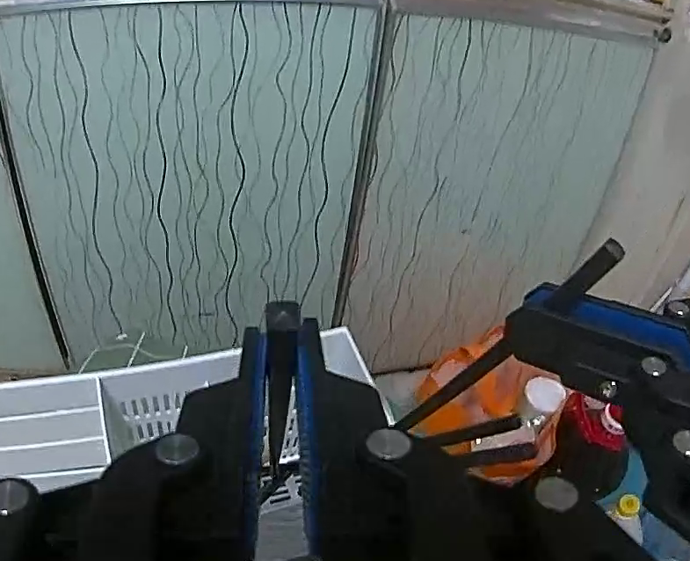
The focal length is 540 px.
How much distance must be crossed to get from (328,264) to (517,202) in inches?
11.78

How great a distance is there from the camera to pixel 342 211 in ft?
2.404

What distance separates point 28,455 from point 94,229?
0.520 meters

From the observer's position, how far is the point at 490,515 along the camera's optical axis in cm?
7.5

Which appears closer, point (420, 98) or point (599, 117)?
point (420, 98)

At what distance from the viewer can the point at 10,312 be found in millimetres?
740

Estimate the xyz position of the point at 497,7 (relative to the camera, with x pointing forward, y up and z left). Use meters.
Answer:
(0.563, 0.314, -0.189)

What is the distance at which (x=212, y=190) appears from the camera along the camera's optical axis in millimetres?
669

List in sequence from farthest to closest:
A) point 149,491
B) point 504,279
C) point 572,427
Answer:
point 504,279 > point 572,427 > point 149,491

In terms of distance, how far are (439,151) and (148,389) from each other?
522 mm

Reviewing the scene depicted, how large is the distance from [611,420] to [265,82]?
25.17 inches

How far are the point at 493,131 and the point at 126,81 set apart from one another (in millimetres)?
469

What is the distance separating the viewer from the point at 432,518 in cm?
6.9

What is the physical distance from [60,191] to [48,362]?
0.375 metres

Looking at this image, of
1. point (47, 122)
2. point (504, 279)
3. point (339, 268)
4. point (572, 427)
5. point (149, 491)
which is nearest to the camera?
point (149, 491)

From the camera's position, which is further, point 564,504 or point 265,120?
point 265,120

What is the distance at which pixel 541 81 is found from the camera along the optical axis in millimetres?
646

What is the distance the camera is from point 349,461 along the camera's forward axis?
0.083m

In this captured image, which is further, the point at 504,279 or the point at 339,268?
the point at 504,279

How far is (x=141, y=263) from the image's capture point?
726 millimetres

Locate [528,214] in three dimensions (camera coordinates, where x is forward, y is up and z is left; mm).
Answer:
(804, 95, -288)

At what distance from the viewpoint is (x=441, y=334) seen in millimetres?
952

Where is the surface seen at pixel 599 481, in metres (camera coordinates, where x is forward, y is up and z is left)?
(0.692, -0.300, -0.376)
